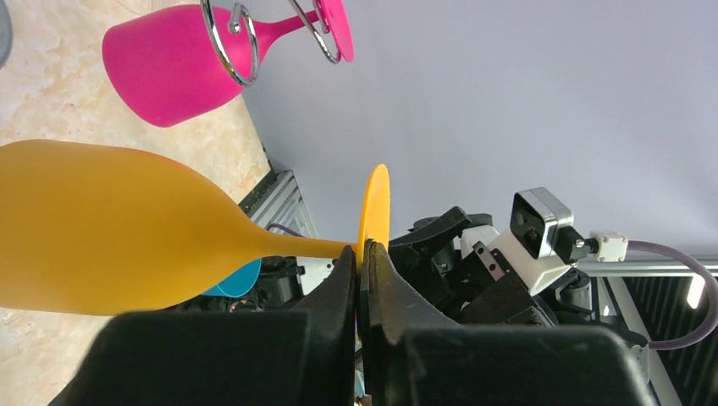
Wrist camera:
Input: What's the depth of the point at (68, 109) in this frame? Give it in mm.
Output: Around 403 millimetres
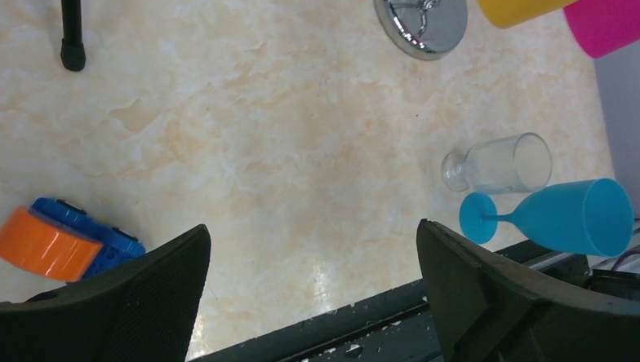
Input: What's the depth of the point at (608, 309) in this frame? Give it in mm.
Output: Around 56 millimetres
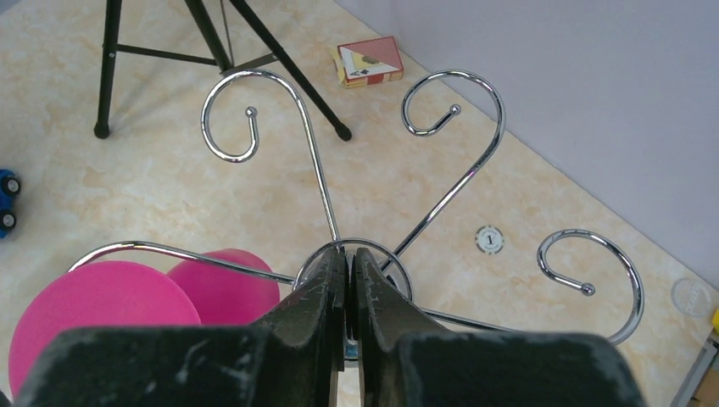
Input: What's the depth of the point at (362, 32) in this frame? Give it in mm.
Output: Around 594 millimetres
